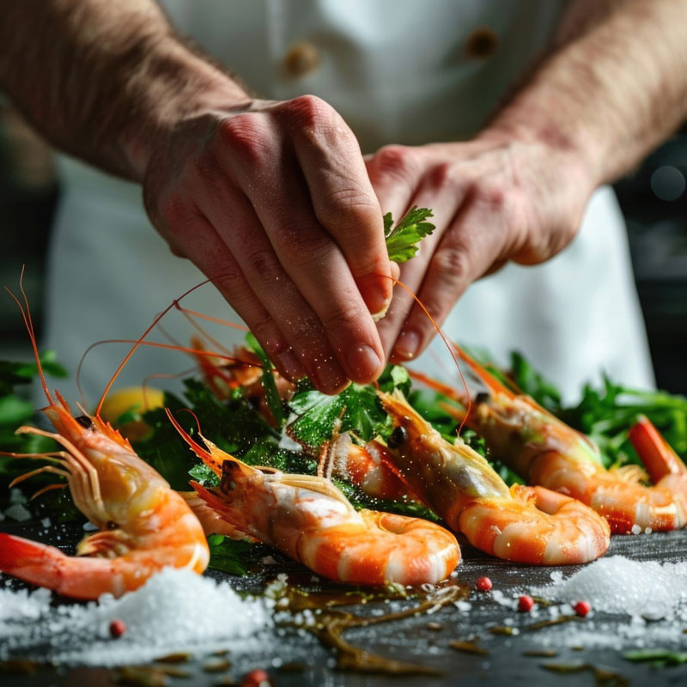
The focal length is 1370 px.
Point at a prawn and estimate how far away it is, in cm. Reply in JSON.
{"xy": [325, 524], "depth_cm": 59.2}
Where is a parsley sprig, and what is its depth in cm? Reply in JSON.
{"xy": [406, 233], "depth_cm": 62.8}
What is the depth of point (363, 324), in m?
0.593
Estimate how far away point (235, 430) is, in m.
0.682
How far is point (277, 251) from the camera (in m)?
0.597
